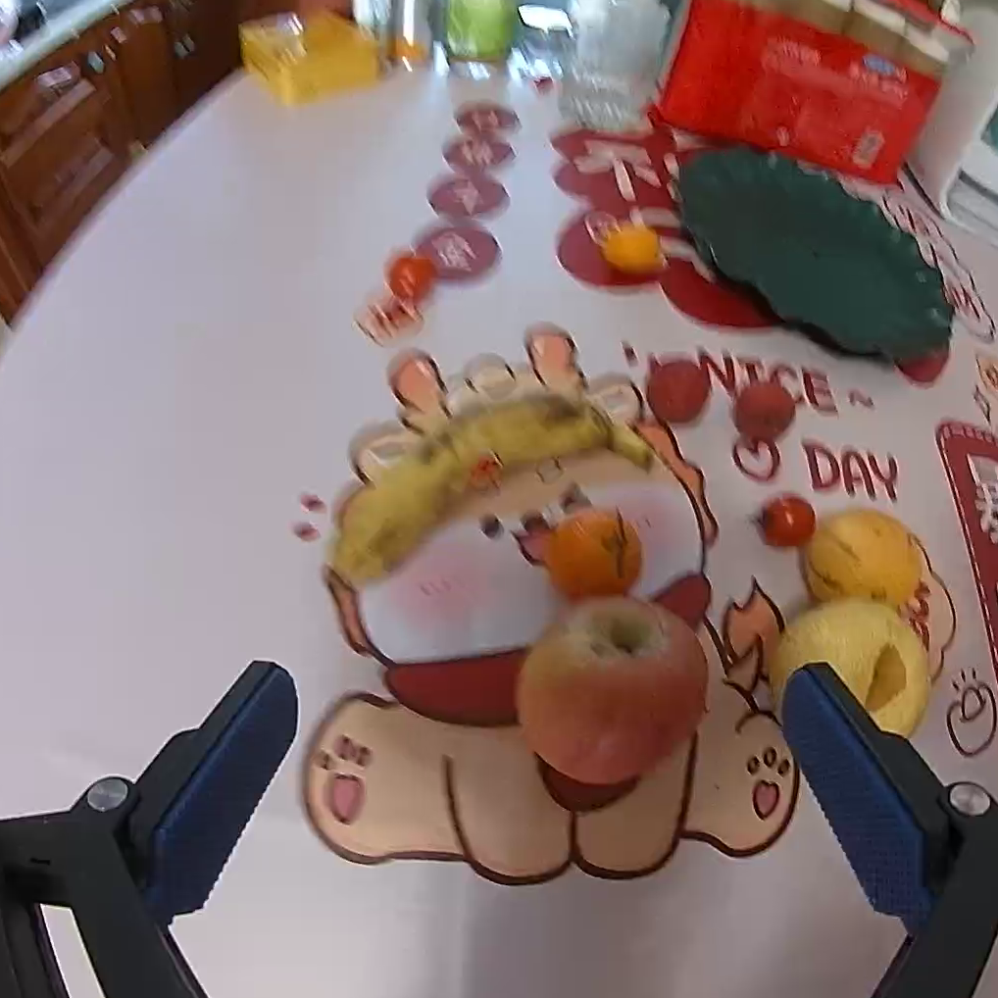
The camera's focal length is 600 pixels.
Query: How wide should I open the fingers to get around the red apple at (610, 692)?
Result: 3 inches
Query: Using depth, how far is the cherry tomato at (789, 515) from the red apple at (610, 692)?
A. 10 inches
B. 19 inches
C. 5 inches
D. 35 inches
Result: C.
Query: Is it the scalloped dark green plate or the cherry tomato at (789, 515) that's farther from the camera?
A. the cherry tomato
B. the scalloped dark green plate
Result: B.
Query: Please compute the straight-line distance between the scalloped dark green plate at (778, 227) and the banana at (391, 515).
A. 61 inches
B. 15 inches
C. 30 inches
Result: B.
